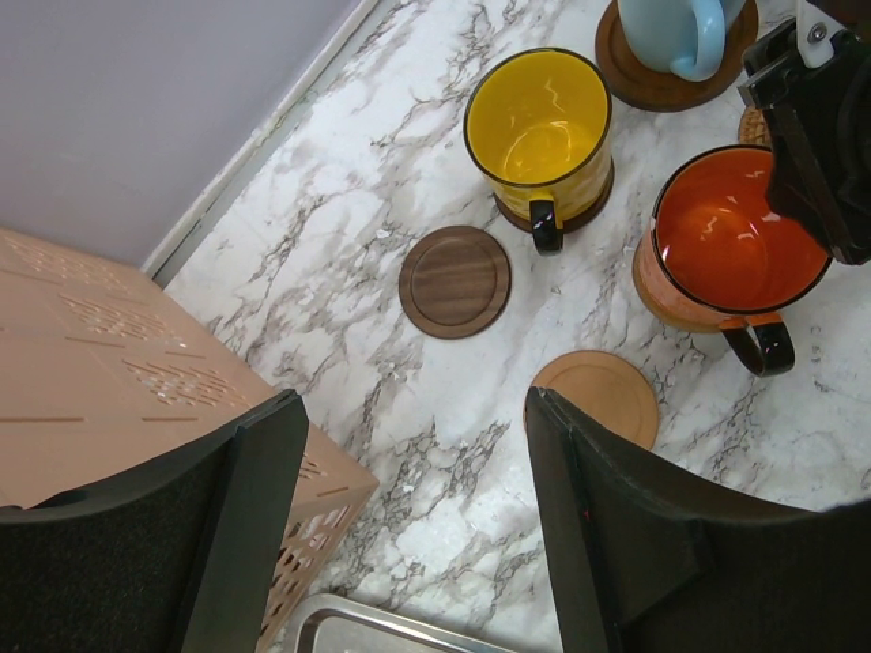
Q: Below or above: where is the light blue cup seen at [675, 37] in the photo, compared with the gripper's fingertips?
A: above
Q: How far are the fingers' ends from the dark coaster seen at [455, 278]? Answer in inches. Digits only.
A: 10.6
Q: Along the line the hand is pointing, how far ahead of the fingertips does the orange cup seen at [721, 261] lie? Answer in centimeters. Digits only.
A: 17.5
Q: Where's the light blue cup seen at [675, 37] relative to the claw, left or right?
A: right
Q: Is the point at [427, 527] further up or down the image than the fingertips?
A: down
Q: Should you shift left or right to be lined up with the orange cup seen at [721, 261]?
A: right
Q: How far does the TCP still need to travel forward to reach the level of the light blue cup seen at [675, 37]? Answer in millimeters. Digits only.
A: 271
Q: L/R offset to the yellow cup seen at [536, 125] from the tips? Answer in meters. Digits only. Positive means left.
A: -0.081
